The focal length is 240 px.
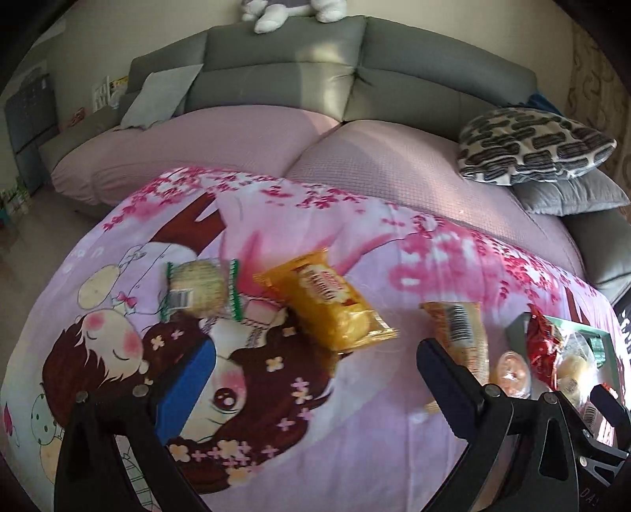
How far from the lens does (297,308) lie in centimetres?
18.0

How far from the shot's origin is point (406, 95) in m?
0.63

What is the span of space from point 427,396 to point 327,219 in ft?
0.72

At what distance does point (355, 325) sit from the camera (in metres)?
0.16

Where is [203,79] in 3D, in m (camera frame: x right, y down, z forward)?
(-0.506, -0.876, 0.761)

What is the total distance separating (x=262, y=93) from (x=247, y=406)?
97.5 centimetres

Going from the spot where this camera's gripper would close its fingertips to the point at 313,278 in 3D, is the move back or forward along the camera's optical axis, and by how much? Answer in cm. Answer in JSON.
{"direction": "forward", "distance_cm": 4.4}

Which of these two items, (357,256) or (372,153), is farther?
(372,153)

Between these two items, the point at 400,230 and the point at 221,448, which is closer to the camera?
the point at 221,448

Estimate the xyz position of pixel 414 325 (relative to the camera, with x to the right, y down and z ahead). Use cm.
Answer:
(9.1, 5.0, 20.3)

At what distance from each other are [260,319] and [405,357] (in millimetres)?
127

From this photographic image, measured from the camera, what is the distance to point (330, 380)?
17.0 centimetres

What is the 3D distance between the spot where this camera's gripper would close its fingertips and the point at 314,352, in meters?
0.06

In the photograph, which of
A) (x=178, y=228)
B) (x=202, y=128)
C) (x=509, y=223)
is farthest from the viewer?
(x=202, y=128)

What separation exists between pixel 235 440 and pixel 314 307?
0.379 ft

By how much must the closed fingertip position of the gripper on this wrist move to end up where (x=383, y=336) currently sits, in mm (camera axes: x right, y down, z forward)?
(52, 14, 40)

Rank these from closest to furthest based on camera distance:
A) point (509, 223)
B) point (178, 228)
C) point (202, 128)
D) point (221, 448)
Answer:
point (221, 448) → point (178, 228) → point (509, 223) → point (202, 128)

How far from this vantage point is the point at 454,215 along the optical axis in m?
0.35

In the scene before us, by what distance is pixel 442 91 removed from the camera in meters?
0.59

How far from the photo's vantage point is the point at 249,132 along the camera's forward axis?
0.54 meters

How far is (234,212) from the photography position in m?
0.28

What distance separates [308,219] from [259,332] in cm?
15.2

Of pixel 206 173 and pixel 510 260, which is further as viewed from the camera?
pixel 206 173

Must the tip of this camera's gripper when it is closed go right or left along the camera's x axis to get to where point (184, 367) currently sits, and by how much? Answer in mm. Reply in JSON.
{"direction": "left", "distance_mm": 49}

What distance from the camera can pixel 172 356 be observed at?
0.17m

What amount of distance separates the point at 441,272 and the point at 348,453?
207 mm

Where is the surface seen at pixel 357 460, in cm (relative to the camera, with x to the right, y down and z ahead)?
(3.0, 13.3, 12.9)
